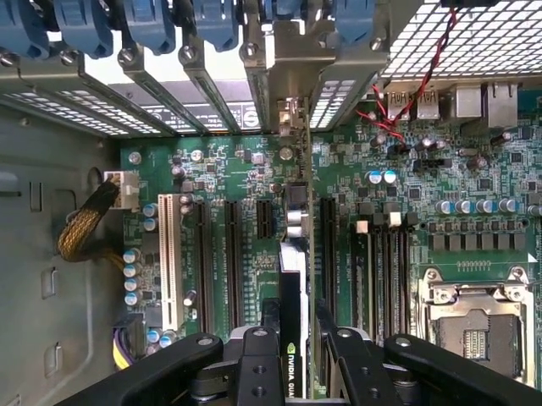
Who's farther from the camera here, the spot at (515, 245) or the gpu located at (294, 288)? spot at (515, 245)
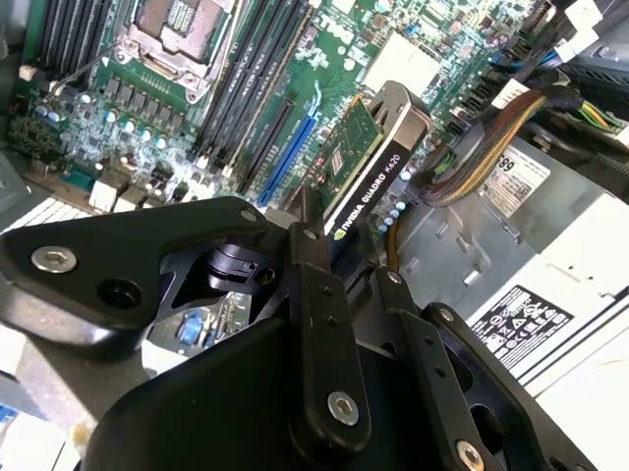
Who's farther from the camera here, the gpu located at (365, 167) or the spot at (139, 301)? gpu located at (365, 167)
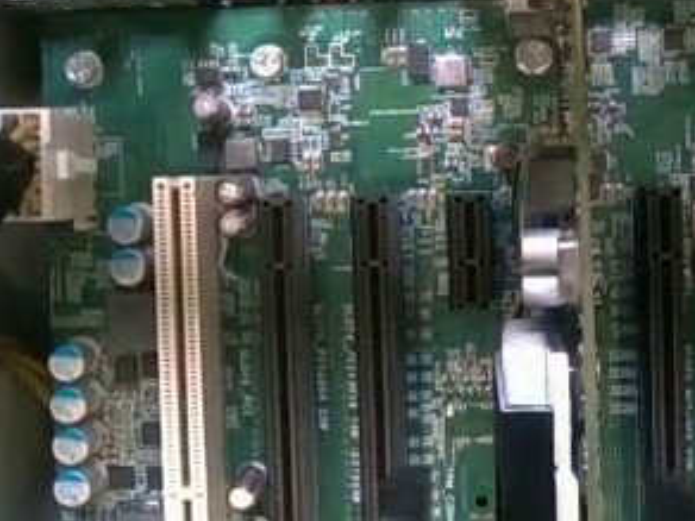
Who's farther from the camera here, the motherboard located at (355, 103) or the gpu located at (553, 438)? motherboard
